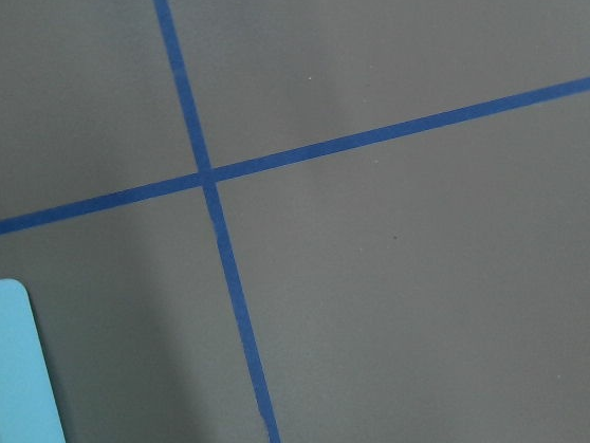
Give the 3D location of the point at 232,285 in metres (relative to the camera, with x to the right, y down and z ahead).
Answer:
(-0.047, 0.049, 0.367)

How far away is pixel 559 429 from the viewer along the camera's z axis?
40.1 centimetres

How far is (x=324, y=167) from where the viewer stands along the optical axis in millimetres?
372

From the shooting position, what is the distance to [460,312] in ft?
1.275

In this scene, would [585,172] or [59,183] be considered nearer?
[59,183]

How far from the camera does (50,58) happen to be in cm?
34.6

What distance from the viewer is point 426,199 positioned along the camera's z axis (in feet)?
1.255

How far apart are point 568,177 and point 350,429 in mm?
265

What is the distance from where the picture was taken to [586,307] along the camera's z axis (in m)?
0.400

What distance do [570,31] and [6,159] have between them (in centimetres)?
44.4

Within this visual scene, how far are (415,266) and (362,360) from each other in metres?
0.083

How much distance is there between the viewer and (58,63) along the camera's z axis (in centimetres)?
34.7

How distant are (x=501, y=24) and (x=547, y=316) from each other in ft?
0.773

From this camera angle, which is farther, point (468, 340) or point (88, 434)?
point (468, 340)

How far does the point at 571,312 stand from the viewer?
1.310 feet

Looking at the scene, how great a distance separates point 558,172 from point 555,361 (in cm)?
15.2

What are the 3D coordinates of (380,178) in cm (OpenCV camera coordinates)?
(6.6, -3.4, 37.8)

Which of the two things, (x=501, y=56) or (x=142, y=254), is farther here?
(x=501, y=56)

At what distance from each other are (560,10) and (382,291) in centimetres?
26.7

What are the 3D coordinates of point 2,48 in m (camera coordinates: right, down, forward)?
(-0.209, -0.124, 0.342)

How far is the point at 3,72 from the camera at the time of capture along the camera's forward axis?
34.3cm
